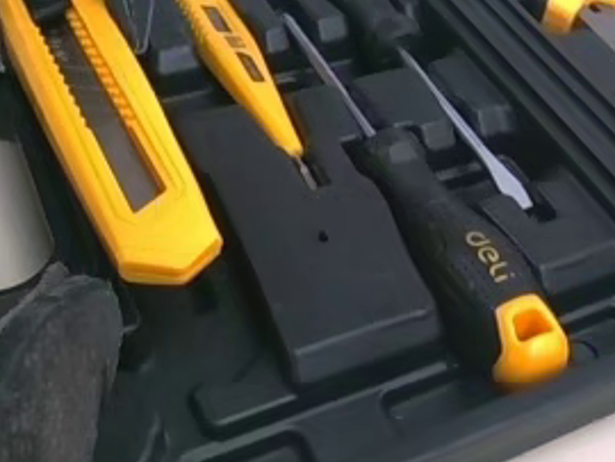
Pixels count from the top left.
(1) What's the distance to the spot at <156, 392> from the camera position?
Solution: approximately 20.3 cm
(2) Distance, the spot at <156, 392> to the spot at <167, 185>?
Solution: approximately 4.7 cm
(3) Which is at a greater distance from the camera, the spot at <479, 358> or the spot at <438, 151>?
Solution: the spot at <438, 151>
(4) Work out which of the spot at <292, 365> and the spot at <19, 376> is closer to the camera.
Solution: the spot at <19, 376>
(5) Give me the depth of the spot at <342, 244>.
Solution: approximately 22.6 cm
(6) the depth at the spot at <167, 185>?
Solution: approximately 20.9 cm
